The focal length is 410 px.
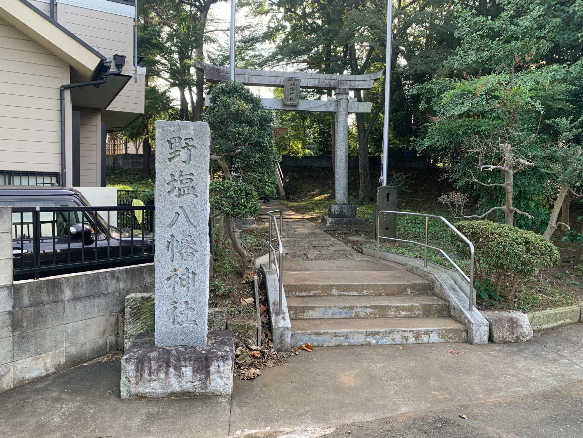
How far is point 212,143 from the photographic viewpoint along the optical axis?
251 inches

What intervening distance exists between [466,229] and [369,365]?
282cm

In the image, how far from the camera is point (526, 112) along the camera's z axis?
8.60m

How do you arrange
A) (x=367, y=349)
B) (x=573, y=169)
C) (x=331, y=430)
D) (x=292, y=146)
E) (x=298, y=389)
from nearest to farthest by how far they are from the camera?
1. (x=331, y=430)
2. (x=298, y=389)
3. (x=367, y=349)
4. (x=573, y=169)
5. (x=292, y=146)

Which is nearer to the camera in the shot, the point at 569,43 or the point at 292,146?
the point at 569,43

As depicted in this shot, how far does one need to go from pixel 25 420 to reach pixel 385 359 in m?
3.64

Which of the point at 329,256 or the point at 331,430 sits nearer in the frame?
the point at 331,430

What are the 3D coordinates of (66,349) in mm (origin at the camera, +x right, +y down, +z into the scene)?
(-2472, 1426, 4457)

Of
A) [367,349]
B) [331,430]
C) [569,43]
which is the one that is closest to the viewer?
[331,430]

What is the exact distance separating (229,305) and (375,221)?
20.0ft

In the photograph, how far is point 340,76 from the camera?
41.2 ft

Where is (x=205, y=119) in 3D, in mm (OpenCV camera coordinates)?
(-1361, -1583, 6457)

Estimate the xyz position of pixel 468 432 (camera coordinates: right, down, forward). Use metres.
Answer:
(1.48, 1.78, 3.38)

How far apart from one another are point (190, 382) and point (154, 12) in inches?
814

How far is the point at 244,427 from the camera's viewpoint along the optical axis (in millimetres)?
3438

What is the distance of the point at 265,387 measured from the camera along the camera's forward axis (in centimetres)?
414

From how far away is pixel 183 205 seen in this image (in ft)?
13.6

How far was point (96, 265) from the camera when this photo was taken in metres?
4.98

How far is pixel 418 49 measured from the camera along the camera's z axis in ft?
54.2

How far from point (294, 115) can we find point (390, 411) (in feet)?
72.3

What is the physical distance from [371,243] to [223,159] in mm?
4823

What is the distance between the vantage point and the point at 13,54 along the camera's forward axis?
275 inches

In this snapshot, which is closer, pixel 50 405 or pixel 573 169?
pixel 50 405
